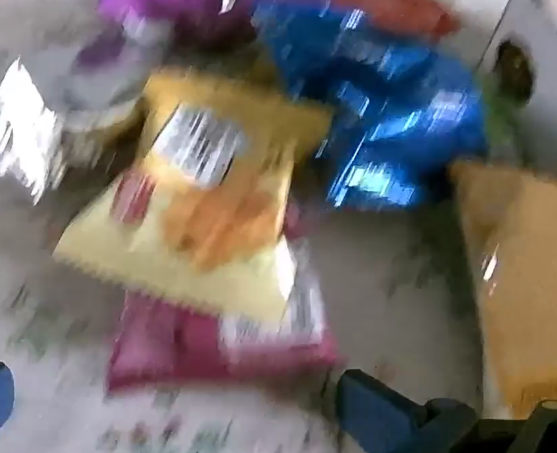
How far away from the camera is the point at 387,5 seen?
0.865 ft

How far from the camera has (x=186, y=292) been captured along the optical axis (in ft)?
0.435

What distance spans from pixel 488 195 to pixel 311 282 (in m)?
0.070

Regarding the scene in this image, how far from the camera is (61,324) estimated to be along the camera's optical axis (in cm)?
15.3

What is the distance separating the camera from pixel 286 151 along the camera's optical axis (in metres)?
0.164

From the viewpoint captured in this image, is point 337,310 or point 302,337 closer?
point 302,337

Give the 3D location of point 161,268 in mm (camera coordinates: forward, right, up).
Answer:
(133, -31, -11)

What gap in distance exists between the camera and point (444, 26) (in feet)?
0.938

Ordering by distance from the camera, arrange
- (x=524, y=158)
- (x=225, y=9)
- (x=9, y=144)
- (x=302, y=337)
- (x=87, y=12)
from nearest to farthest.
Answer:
(x=302, y=337), (x=9, y=144), (x=225, y=9), (x=524, y=158), (x=87, y=12)

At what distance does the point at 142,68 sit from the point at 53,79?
37 mm

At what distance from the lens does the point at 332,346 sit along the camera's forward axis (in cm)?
15.7

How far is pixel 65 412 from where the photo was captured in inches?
5.44

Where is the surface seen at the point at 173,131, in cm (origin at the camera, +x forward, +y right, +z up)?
(15.5, -3.3, 3.0)

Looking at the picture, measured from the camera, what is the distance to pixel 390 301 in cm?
18.5

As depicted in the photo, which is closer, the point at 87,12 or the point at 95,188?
the point at 95,188

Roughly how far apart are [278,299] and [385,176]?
54mm

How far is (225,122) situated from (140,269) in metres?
0.058

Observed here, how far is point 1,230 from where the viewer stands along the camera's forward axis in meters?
0.168

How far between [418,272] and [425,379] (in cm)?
4.3

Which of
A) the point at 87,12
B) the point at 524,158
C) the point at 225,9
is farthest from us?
the point at 87,12

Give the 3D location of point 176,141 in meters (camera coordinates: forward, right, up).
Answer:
(0.153, -0.031, 0.027)

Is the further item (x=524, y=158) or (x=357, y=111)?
(x=524, y=158)

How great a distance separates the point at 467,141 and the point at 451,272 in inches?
2.24
